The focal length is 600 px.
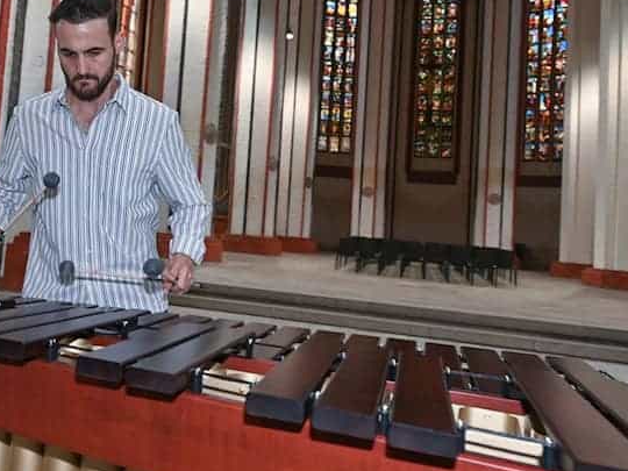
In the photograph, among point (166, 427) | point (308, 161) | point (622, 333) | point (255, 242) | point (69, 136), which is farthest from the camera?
point (308, 161)

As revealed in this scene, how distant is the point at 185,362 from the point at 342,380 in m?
0.31

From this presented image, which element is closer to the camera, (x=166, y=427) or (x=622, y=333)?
(x=166, y=427)

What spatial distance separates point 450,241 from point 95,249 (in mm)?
17635

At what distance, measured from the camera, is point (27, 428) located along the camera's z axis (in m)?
1.22

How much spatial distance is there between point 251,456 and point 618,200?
917 cm

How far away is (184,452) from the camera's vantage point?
1080 mm

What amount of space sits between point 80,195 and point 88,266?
24cm

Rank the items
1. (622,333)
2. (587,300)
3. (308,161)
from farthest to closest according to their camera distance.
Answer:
(308,161) > (587,300) > (622,333)

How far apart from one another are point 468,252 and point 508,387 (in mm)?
8156

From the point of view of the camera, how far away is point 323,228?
19441 mm

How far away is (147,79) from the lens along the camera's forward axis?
13192mm

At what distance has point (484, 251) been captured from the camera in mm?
9162

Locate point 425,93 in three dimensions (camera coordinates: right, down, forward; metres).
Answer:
(3.54, -4.58, 19.39)

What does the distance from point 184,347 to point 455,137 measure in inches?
735

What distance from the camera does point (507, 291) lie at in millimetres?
8549

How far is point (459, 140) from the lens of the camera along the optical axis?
1903 centimetres

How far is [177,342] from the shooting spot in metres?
1.37

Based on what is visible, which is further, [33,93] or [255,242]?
[255,242]

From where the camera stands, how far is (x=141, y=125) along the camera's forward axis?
195 cm

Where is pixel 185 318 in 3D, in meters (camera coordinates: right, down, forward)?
(-0.37, 0.23, 1.68)

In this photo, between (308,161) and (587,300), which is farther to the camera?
(308,161)

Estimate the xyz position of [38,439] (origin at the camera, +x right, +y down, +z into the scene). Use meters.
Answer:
(-0.57, 0.42, 1.22)
